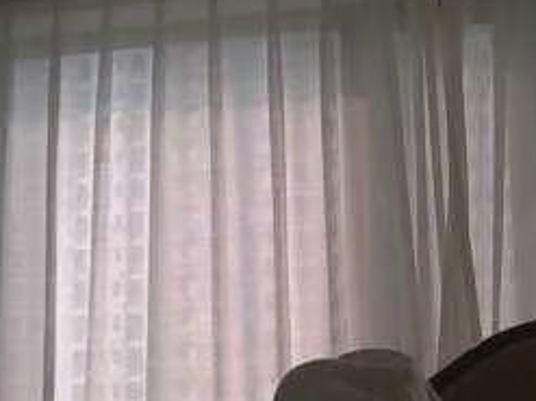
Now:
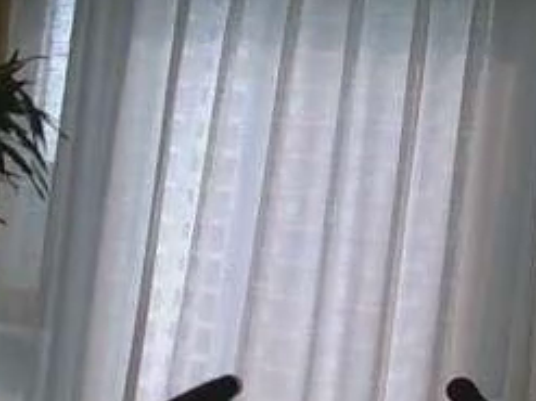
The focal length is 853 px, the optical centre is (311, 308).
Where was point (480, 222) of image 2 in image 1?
[357, 244]
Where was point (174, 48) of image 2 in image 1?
[50, 132]
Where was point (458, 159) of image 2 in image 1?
[328, 191]
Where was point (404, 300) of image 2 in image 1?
[298, 327]
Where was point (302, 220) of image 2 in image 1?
[192, 268]
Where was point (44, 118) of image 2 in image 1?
out of view
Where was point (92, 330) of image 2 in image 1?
out of view
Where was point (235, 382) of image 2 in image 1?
out of view
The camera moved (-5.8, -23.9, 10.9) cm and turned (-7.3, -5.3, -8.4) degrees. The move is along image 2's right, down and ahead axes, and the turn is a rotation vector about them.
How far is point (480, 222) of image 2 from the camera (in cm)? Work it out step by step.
In image 1: (357, 244)
Lens distortion: small
With the camera's turn undone = (357, 244) rotated by (7.3, 5.3, 8.4) degrees = (455, 146)
Parallax in y = 146 - 222 = -76 px
Pixels from centre = 146 - 308 = -162 px
Depth = (focal length * move down - pixels from centre * move ahead) / parallax = (853 * (-23.9) - (-162) * 10.9) / (-76) = (-20386.7 - (-1765.8)) / (-76) = -18620.9 / (-76) = 245.0 cm
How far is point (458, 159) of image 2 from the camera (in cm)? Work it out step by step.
In image 1: (328, 191)
Lens distortion: small
With the camera's turn undone = (328, 191) rotated by (7.3, 5.3, 8.4) degrees = (434, 87)
Parallax in y = 87 - 159 = -72 px
Pixels from centre = 87 - 308 = -221 px
Depth = (focal length * move down - pixels from centre * move ahead) / parallax = (853 * (-23.9) - (-221) * 10.9) / (-72) = (-20386.7 - (-2408.9)) / (-72) = -17977.8 / (-72) = 249.7 cm
